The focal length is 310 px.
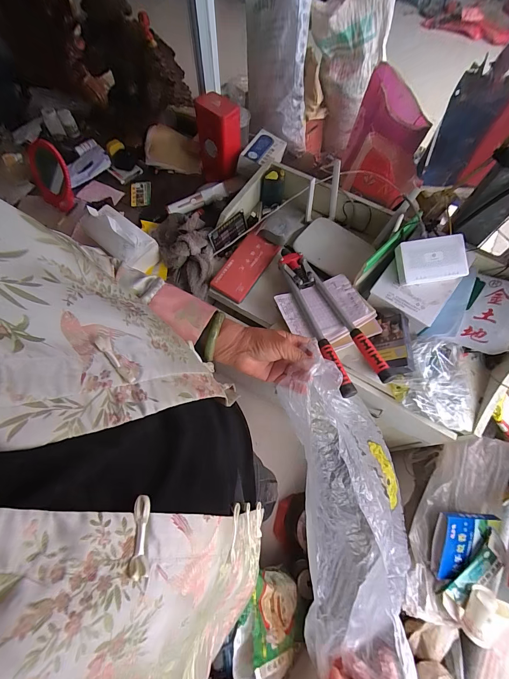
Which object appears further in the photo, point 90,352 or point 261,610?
point 261,610

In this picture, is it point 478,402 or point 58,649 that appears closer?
point 58,649

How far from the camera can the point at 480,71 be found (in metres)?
1.08

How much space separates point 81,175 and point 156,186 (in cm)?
21.5

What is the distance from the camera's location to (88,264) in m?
0.30

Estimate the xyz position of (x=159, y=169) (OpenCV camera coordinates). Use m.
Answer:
(-0.274, -0.490, 0.905)

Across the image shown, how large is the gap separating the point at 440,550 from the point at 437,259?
62.5 centimetres

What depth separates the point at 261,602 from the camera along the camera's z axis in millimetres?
841

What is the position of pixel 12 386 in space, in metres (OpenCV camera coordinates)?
(-0.146, 0.028, 0.188)

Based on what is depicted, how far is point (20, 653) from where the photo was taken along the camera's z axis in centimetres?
13.7

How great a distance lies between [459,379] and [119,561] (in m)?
0.70

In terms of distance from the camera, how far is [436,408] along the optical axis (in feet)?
2.09

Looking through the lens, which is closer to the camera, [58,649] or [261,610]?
[58,649]

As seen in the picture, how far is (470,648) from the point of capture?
0.63m

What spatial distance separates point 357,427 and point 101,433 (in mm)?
471

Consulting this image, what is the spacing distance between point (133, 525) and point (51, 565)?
0.05 meters

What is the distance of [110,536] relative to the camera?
0.624 feet

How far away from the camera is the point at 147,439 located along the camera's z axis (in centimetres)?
23.6

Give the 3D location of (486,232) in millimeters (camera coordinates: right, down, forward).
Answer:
(516, -238, 697)

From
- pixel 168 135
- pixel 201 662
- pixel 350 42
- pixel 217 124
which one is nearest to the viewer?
pixel 201 662

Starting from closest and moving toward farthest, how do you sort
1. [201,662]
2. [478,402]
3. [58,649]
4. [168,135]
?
[58,649] → [201,662] → [478,402] → [168,135]

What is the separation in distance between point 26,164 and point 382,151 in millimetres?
1185

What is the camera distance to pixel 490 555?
0.65m
